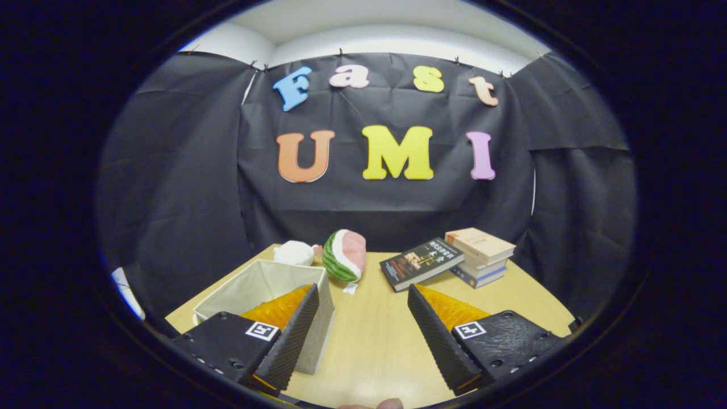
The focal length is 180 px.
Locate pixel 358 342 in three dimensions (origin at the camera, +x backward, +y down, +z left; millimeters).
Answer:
(-296, 348, 23)

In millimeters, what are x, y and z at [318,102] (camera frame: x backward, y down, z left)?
(-829, -669, 278)

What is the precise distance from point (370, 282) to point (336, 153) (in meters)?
0.707

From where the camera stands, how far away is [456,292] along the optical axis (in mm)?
472

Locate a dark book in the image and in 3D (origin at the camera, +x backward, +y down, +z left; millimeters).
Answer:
(421, 262), at (-575, 214, -178)

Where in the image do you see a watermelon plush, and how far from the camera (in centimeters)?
(345, 255), 55.8 centimeters

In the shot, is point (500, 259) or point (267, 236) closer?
point (500, 259)

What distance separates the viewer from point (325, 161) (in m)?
0.893

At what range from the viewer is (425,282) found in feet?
1.871

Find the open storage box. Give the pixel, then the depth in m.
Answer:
(258, 284), 0.366 m

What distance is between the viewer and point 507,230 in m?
0.904

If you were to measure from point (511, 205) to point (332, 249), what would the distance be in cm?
106.3

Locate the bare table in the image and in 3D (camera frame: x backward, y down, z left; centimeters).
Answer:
(368, 341), at (-30.3, 34.6, 0.0)

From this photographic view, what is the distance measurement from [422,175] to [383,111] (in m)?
0.438

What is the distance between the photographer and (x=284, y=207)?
91.2cm

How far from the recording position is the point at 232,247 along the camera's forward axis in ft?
2.650

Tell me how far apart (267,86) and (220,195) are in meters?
0.838

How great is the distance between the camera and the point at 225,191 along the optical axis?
0.777 meters

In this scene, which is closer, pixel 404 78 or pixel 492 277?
pixel 492 277

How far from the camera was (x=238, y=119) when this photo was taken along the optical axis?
0.758 m
